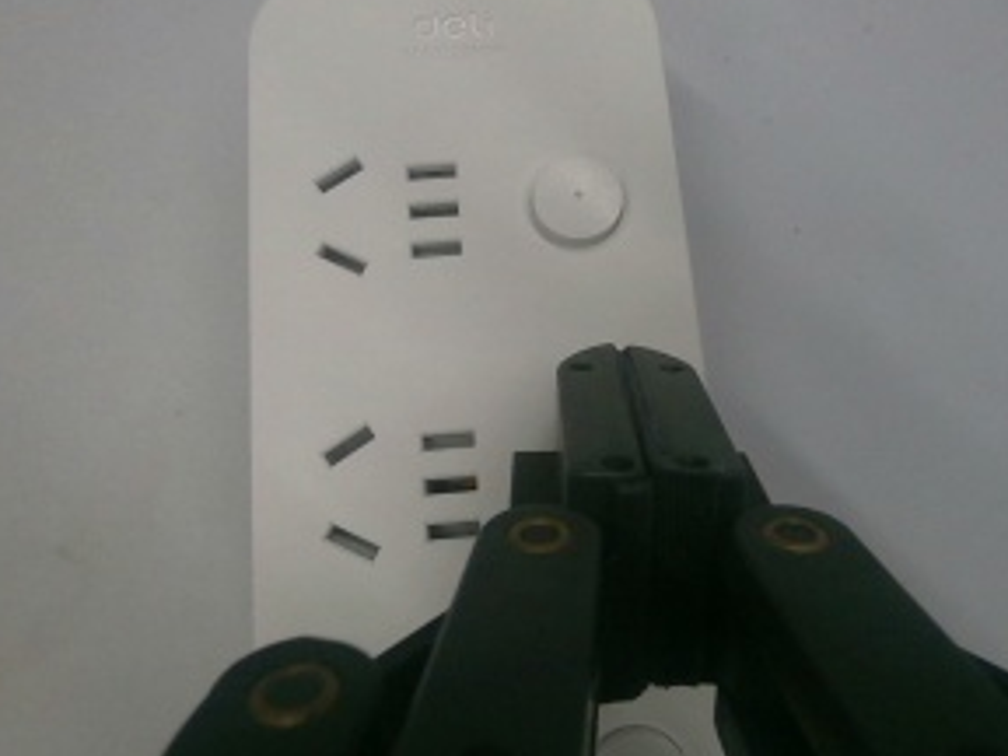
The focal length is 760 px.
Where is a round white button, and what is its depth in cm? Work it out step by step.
Location: (575, 201)
Opposite edges: (530, 203), (624, 203)
Size in the image = 624 - 530 = 94 px
True size: about 1.5 cm
Distance = focal length * true size / size in the image = 760 * 1.5 / 94 = 12.1 cm
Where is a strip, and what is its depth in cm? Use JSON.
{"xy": [470, 260], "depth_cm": 11.6}
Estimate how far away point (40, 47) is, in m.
0.15
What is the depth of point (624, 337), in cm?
11.4
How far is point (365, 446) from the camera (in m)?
0.11
